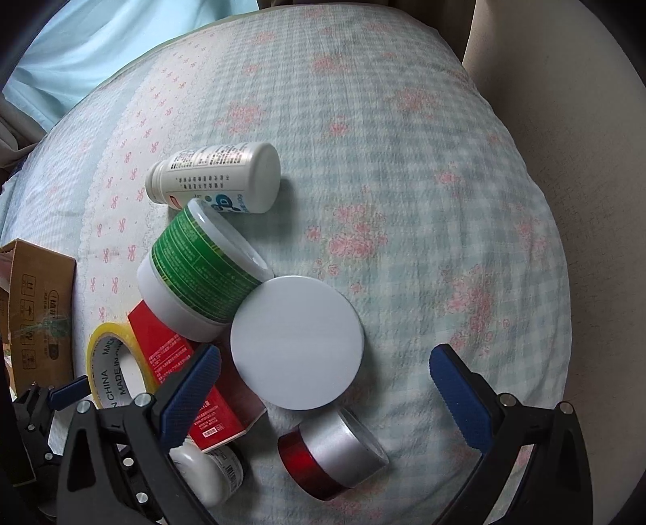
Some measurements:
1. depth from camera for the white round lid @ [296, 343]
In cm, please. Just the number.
11.7
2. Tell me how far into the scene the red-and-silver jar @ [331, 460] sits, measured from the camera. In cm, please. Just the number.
9.7
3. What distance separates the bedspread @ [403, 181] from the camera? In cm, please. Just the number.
16.7
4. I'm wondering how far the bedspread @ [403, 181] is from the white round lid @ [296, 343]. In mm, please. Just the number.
135
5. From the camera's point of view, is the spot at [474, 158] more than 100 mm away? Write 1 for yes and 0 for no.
1
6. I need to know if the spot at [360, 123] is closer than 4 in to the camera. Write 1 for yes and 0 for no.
0
